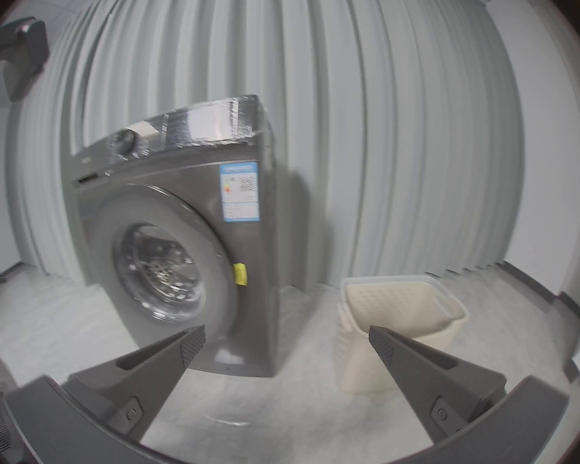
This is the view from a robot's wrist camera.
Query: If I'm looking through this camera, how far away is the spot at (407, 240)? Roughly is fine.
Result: 98 centimeters
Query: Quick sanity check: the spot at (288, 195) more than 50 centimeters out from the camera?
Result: yes
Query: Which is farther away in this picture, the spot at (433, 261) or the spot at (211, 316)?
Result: the spot at (433, 261)
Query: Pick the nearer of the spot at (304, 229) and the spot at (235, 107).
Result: the spot at (235, 107)
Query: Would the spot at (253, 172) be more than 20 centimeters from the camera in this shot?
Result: yes
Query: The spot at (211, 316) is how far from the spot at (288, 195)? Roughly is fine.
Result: 67 centimeters
